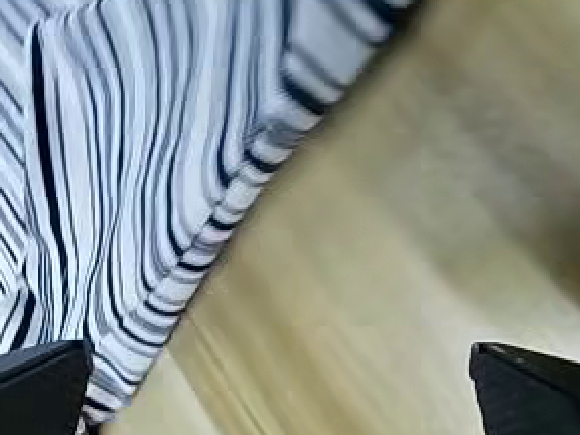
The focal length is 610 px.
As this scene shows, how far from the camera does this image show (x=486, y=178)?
110 millimetres

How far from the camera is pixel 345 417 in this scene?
0.433 feet

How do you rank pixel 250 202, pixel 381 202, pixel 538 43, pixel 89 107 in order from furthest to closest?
pixel 89 107
pixel 250 202
pixel 381 202
pixel 538 43

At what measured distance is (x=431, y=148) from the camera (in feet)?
0.38

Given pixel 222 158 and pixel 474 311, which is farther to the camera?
pixel 222 158

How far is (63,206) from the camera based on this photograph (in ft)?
0.65

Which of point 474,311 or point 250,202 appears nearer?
point 474,311

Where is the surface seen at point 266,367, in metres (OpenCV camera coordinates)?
(-0.006, 0.037, 0.147)

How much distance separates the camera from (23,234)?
0.22 meters

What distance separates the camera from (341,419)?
0.436ft

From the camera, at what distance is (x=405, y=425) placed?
122 millimetres

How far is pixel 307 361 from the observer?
0.14 m

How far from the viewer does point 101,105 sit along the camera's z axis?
181 mm

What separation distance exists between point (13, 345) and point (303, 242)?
146mm

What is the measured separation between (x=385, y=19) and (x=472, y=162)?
0.03m

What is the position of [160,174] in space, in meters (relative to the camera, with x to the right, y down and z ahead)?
(-0.034, -0.011, 0.165)

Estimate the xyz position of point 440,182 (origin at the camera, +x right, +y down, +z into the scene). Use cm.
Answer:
(2.8, -0.6, 11.6)

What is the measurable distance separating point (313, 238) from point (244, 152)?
2.7 centimetres

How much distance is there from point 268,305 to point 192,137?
0.05m

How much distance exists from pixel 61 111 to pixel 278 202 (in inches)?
3.53

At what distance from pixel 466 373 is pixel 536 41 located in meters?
0.06

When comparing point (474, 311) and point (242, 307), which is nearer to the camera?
point (474, 311)

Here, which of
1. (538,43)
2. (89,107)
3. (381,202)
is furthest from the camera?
(89,107)
